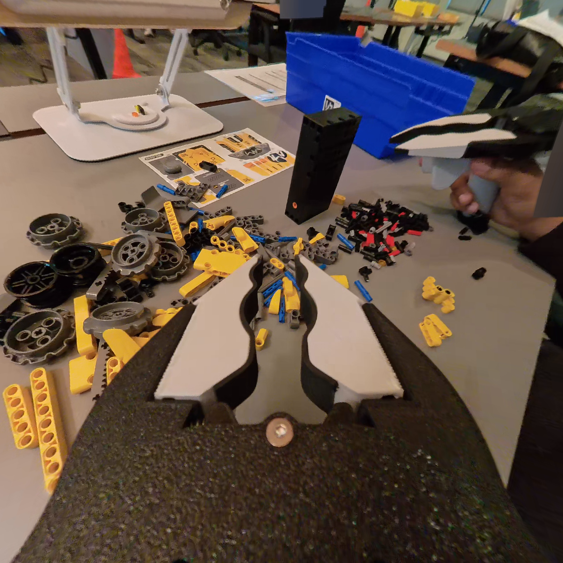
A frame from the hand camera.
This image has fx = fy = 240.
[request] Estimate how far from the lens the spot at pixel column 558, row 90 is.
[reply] 104.4 centimetres
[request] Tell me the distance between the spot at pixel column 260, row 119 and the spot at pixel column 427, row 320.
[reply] 43.6 centimetres
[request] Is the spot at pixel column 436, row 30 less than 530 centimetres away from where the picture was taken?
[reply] Yes
